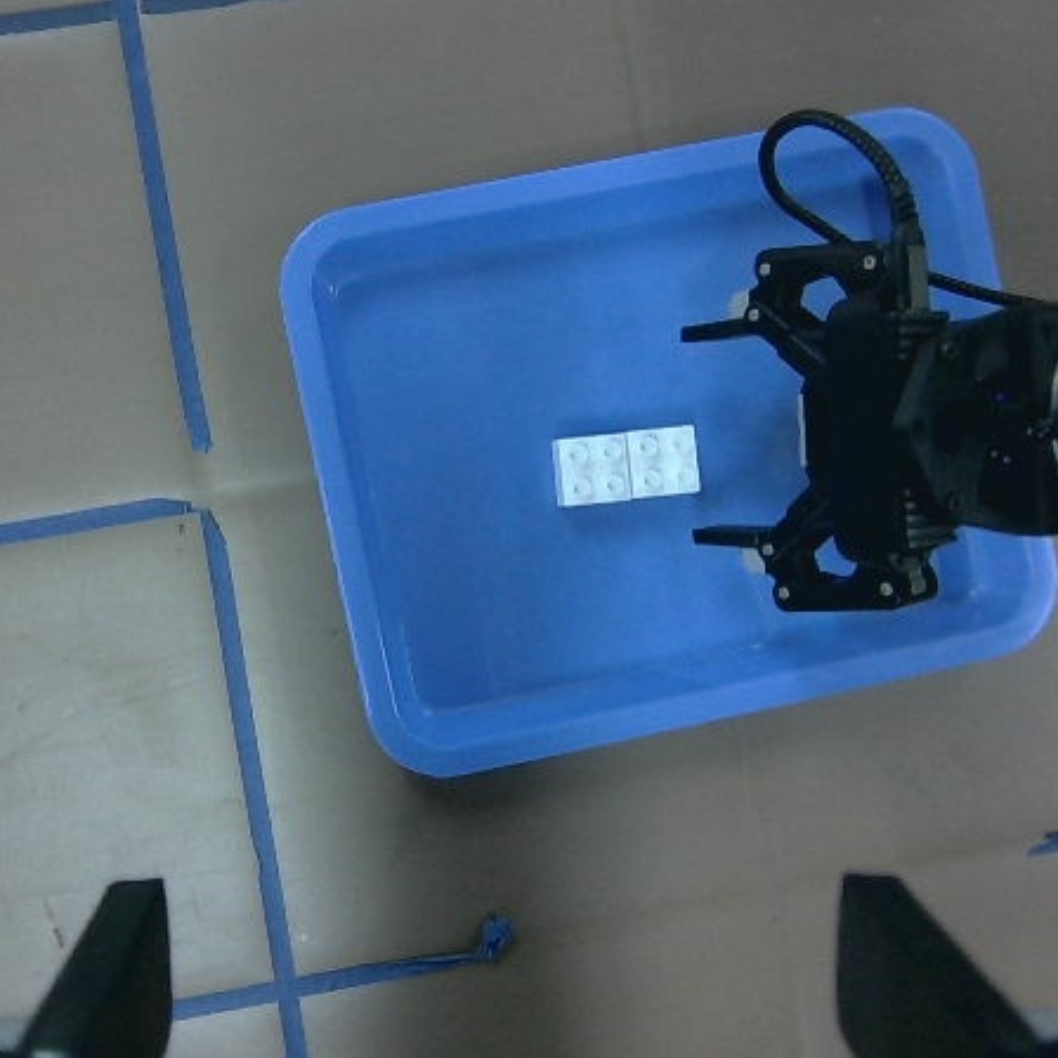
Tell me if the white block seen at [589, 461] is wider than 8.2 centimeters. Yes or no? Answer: no
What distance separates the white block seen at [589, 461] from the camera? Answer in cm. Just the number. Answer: 51.3
